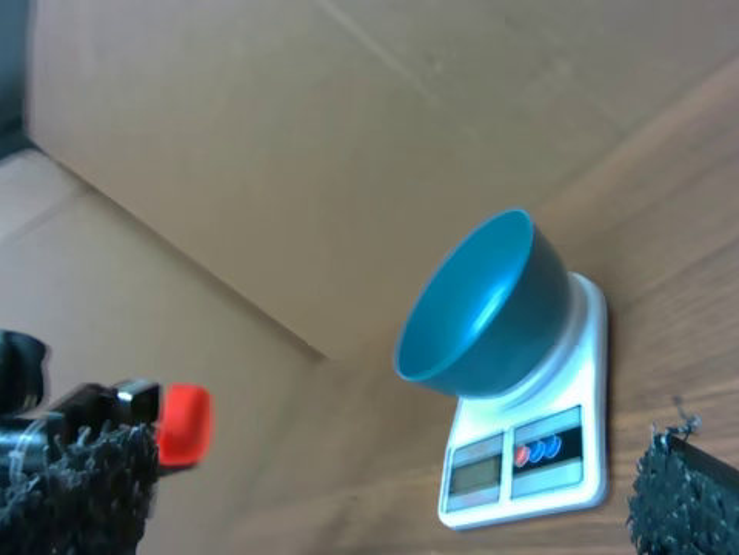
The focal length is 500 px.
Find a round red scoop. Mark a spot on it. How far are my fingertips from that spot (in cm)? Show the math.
Where the fingertips would meet: at (401, 459), depth ≈ 9.5 cm
Round red scoop: at (185, 423), depth ≈ 38.5 cm
Forward = object depth - fingertip depth = 38.5 - 9.5 = 29.0 cm
Right of the fingertips ≈ -16.7 cm
Down from the fingertips ≈ 7.9 cm
Straight-line distance = √(forward² + right² + down²) = √(29.0² + (-16.7)² + 7.9²) = 34.4 cm
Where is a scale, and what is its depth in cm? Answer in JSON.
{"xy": [524, 455], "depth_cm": 35.3}
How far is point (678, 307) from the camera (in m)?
0.345
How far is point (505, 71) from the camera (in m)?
0.574
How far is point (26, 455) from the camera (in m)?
0.368
